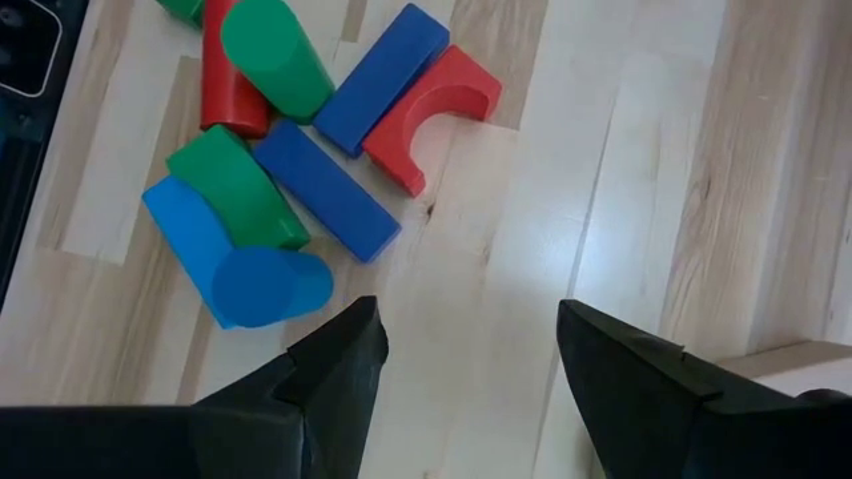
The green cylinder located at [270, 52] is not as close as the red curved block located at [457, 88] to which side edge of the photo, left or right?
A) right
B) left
A
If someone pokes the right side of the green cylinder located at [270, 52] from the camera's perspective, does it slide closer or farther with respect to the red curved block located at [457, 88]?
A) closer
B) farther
B
